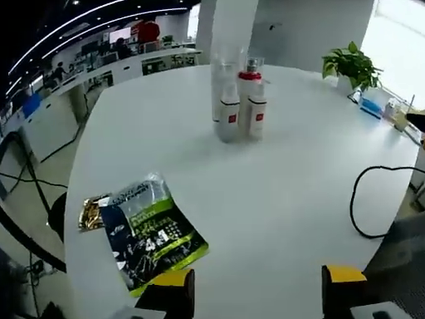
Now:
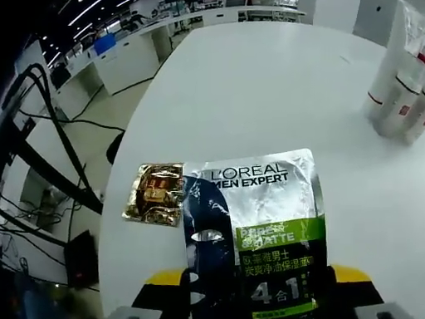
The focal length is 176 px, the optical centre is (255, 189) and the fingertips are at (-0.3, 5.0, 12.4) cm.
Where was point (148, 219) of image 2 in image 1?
[90, 227]
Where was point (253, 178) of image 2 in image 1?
[132, 194]
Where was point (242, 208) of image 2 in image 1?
[129, 209]
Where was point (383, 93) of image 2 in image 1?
[218, 113]
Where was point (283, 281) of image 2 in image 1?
[157, 234]
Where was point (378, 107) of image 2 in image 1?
[218, 124]
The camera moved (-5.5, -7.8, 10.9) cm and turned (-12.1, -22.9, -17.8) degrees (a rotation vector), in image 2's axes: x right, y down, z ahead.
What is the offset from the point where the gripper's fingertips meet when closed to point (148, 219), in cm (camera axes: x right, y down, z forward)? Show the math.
Match in image 1: (90, 227)
Lens distortion: too large to triangulate
Estimated depth ≈ 13.3 cm
Right of the camera ≈ -9.5 cm
Down from the camera ≈ 2.7 cm
From the fingertips = (right, down, depth) - fingertips = (-9.5, 2.7, 13.3) - (-0.3, 5.0, 12.4) = (-9.2, -2.3, 0.9) cm
Between the fingers? no
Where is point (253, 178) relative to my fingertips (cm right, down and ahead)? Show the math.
Match in image 1: (132, 194)
Lens distortion: too large to triangulate
Estimated depth ≈ 14.5 cm
Right of the camera = (x - centre x) × depth / focal length = (253 - 255) × 14.5 / 176 = -0.2 cm
Down from the camera = (y - centre y) × depth / focal length = (178 - 189) × 14.5 / 176 = -0.9 cm
From the fingertips = (right, down, depth) - fingertips = (-0.2, -0.9, 14.5) - (-0.3, 5.0, 12.4) = (0.1, -5.9, 2.1) cm
Between the fingers? no
